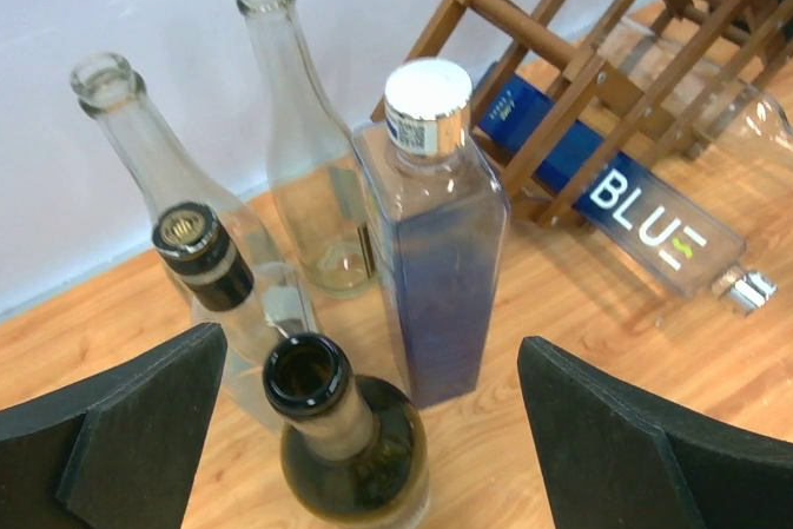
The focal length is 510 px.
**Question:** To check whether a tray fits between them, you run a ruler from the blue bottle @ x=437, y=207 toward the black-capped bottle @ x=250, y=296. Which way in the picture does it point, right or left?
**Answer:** Left.

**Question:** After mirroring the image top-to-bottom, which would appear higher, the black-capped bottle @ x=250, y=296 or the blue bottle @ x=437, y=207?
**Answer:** The black-capped bottle.

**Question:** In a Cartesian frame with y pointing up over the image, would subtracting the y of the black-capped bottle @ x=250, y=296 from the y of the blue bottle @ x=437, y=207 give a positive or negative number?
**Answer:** Positive.

